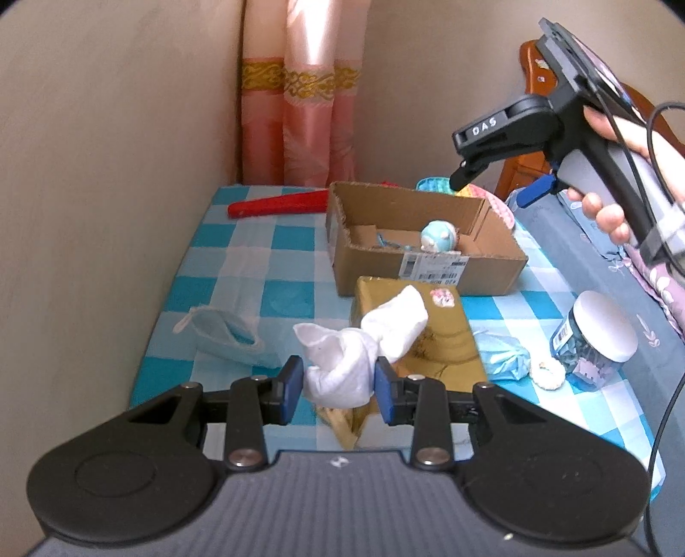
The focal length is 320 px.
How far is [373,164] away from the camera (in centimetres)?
115.4

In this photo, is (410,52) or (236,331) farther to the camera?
(410,52)

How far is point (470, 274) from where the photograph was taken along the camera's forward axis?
0.330m

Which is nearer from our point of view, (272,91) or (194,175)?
(194,175)

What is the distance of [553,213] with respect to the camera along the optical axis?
0.885 meters

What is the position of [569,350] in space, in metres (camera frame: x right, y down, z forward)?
(0.247, 0.067, 0.271)

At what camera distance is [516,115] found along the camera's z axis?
0.588 ft

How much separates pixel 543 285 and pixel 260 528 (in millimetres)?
476

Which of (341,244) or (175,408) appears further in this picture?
(341,244)

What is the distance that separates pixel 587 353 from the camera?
24.9 centimetres

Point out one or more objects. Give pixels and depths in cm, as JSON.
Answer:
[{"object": "gold box", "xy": [445, 343], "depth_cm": 22.5}, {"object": "folded red fan", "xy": [278, 204], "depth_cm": 44.5}, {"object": "crumpled blue mask", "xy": [505, 356], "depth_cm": 25.9}, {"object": "white sock", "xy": [364, 351], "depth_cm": 14.1}, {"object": "small white scrunchie", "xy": [546, 369], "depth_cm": 28.2}, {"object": "white-lidded jar", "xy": [595, 339], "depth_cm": 23.6}]

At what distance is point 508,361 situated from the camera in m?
0.258

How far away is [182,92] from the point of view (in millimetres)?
278

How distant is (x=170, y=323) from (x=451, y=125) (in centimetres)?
117.0

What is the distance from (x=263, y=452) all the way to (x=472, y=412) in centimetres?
6.3

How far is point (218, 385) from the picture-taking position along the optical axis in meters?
0.244

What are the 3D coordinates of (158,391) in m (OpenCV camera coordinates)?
(-0.153, 0.088, 0.229)

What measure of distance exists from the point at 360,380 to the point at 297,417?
0.122 metres
